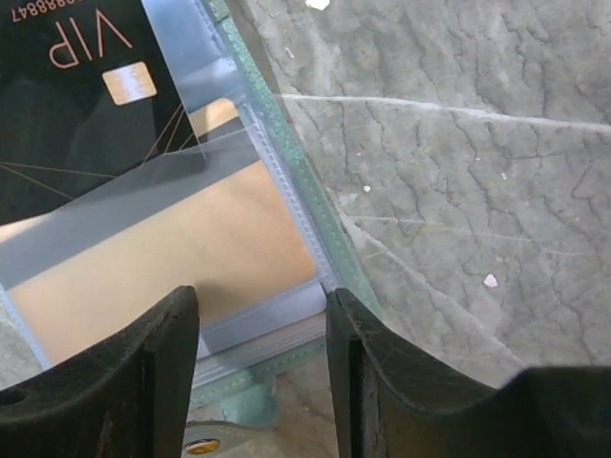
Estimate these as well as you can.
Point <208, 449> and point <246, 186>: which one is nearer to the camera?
point <246, 186>
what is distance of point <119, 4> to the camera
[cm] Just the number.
11.8
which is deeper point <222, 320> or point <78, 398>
point <222, 320>
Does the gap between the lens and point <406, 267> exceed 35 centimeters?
No
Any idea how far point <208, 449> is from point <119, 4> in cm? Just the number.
13.9
